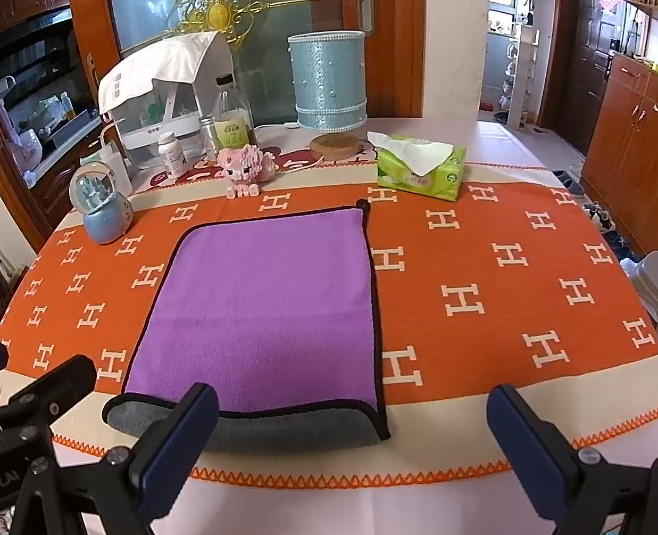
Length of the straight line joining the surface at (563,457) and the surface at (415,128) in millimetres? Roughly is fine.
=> About 769 mm.
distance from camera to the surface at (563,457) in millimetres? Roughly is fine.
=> Roughly 60 mm from the viewpoint.
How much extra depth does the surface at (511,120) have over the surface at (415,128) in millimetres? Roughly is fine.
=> That's about 1818 mm.
